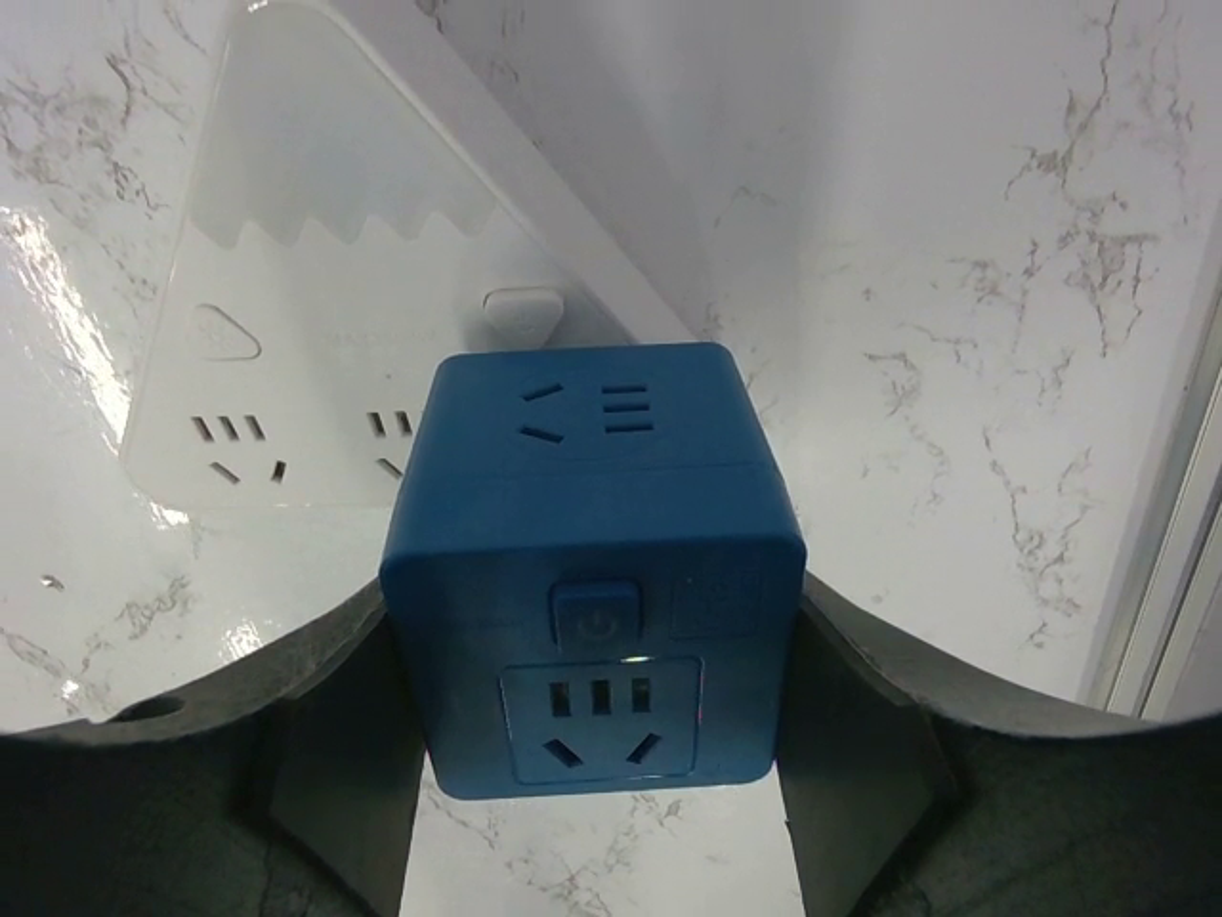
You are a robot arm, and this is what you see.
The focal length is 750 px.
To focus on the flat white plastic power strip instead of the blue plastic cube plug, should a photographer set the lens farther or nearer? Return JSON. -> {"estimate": "farther"}
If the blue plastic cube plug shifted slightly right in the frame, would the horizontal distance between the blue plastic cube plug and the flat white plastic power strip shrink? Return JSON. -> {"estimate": "no"}
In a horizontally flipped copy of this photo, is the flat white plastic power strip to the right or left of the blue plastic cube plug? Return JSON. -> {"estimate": "right"}
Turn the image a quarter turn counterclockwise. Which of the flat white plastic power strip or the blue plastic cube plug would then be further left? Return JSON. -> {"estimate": "the flat white plastic power strip"}
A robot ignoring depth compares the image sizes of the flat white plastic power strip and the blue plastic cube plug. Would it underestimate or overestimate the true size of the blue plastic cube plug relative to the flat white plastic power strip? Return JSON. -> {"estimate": "overestimate"}
